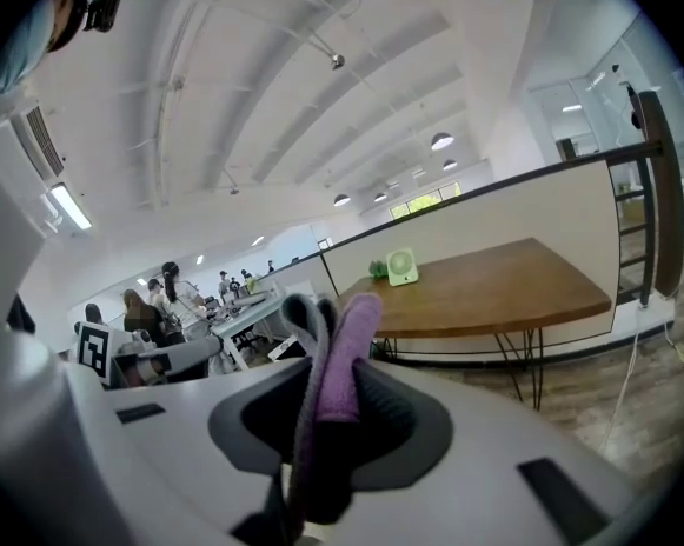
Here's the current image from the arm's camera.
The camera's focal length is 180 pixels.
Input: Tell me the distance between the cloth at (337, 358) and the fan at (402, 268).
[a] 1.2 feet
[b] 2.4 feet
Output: b
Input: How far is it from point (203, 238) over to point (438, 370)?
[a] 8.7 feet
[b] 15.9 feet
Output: b
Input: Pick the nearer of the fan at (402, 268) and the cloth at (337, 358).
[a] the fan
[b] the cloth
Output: b
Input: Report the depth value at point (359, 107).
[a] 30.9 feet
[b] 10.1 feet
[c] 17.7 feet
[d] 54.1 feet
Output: b
